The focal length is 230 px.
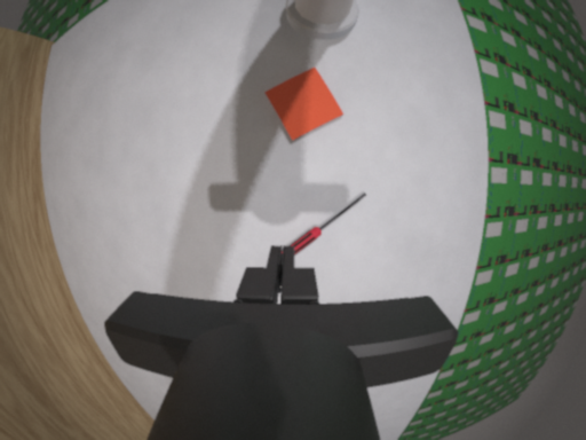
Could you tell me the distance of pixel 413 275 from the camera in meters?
0.286

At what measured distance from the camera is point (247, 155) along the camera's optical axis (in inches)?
10.06

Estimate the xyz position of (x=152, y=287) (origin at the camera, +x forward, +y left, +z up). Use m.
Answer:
(0.309, 0.226, -0.108)

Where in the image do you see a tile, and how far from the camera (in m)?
(303,103), 0.233 m

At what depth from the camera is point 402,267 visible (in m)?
0.283

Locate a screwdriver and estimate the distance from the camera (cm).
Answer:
[317,230], 26.2 cm

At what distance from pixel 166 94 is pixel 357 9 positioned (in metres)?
0.265

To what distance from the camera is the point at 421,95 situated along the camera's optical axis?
226mm

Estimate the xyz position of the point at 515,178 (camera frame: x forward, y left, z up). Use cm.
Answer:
(107.2, -161.5, 30.3)

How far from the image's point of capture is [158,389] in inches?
15.61

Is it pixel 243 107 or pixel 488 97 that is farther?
pixel 488 97

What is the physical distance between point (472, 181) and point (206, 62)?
38.9 cm

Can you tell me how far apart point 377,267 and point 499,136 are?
1.601m

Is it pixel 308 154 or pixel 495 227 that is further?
pixel 495 227

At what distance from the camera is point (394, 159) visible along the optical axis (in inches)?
9.81

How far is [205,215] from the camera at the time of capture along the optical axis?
27.6 cm

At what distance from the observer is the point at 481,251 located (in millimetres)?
1219

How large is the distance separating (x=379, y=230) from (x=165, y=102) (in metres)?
0.324

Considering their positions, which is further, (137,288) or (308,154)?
(137,288)
